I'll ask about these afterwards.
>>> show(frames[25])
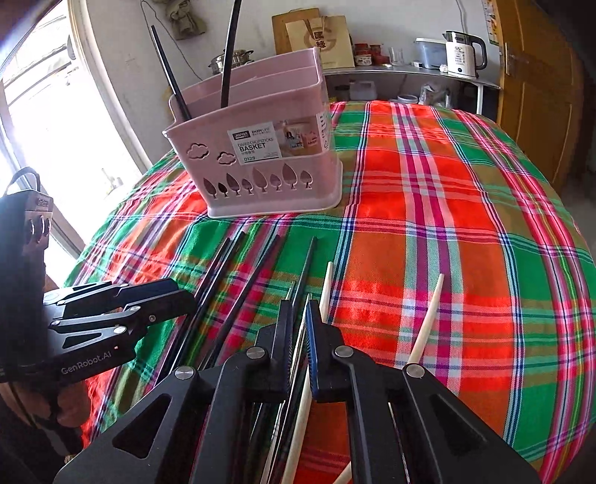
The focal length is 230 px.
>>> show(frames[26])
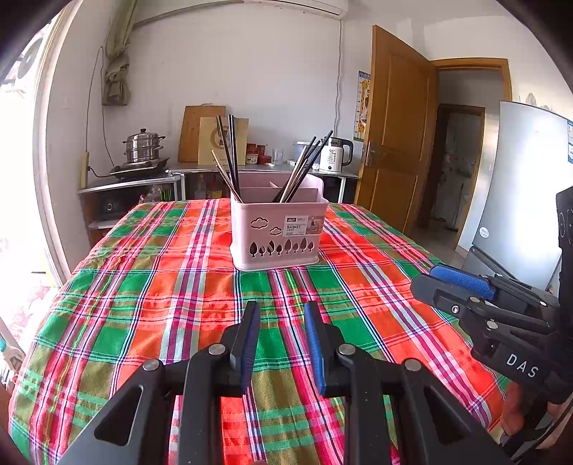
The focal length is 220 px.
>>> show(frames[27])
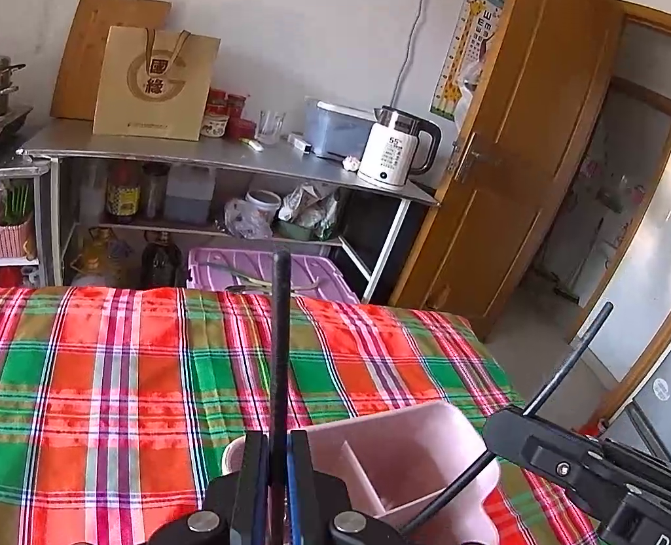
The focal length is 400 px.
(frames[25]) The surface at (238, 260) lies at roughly 18.6 centimetres from the camera.
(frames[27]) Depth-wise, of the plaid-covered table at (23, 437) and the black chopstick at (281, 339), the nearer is the black chopstick.
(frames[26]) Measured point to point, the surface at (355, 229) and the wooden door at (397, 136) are 128.2 centimetres apart.
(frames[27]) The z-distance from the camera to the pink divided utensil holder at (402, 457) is 23.2 centimetres.
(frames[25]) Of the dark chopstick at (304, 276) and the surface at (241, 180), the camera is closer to the dark chopstick at (304, 276).
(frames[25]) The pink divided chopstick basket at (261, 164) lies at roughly 18.3 centimetres from the camera.
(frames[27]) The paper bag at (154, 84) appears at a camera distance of 93.7 centimetres.
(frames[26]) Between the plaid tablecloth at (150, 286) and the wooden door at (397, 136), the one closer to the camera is the plaid tablecloth.
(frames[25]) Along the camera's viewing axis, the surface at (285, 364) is 7.1 centimetres out.
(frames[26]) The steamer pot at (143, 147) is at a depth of 105.6 centimetres.
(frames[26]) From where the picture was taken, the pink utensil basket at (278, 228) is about 33.1 centimetres away.
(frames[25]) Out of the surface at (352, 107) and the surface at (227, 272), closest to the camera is the surface at (227, 272).
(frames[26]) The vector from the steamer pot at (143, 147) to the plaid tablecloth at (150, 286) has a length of 124.9 centimetres.
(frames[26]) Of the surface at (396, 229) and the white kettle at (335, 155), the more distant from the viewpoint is the surface at (396, 229).
